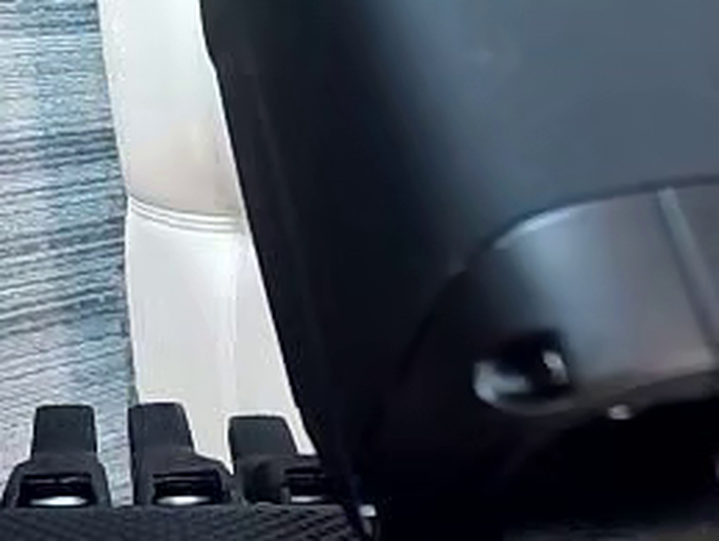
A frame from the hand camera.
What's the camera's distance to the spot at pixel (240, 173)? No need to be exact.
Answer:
9 cm
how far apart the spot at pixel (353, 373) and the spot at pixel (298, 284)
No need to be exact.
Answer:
1 cm
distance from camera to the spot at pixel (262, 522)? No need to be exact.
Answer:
8 cm
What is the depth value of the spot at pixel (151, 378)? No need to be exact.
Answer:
62 cm
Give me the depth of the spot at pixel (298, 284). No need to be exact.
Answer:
7 cm
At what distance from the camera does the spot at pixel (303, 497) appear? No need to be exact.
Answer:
9 cm
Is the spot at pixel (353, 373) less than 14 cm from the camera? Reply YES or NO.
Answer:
YES
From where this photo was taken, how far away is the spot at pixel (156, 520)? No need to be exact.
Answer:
7 cm
